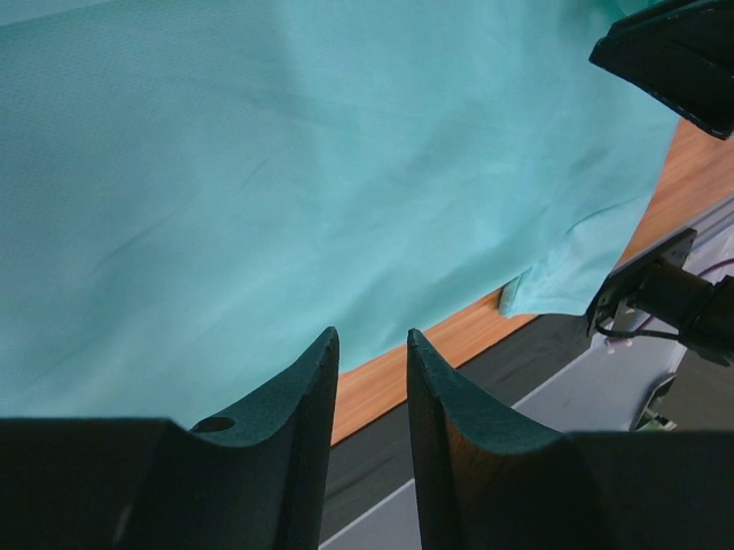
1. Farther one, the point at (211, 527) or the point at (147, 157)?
Of the point at (211, 527) and the point at (147, 157), the one farther from the camera is the point at (147, 157).
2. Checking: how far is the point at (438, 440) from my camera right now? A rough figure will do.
The camera depth at the point at (438, 440) is 7 centimetres.
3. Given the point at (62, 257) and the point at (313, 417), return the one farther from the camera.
Between the point at (62, 257) and the point at (313, 417), the object deeper in the scene is the point at (62, 257).
